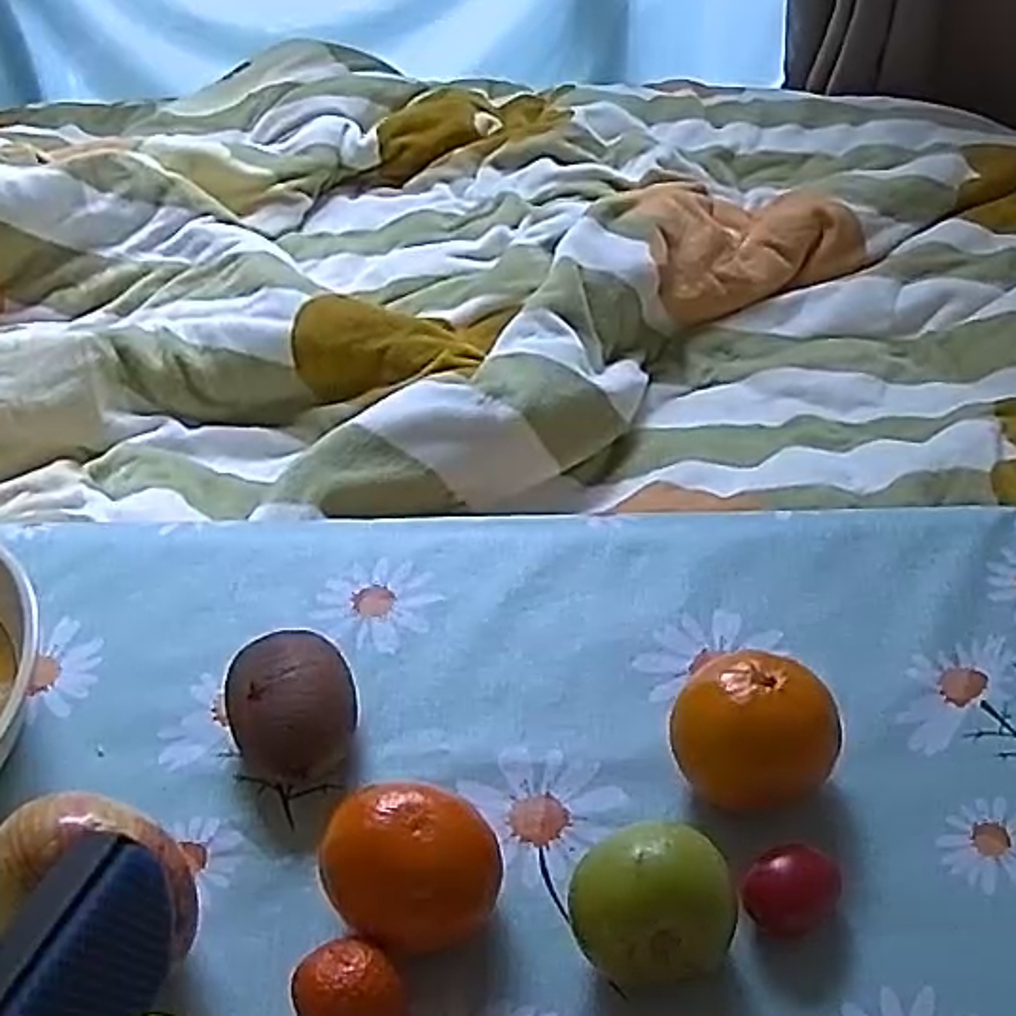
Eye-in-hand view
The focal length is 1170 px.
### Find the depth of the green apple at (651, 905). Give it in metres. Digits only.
0.333

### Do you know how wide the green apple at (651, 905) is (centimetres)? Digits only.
5.0

